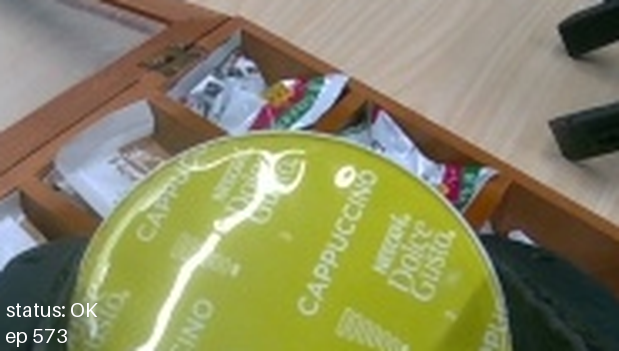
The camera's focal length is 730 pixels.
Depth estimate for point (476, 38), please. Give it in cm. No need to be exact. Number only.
45
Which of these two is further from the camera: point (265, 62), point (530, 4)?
point (530, 4)
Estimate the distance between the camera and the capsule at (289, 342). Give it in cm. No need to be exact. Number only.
8
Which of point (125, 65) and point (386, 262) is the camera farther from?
point (125, 65)
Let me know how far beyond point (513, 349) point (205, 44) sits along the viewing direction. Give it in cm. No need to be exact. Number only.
21
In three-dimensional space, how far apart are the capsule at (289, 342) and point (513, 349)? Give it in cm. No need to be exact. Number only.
3
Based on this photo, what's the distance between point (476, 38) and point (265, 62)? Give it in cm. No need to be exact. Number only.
18
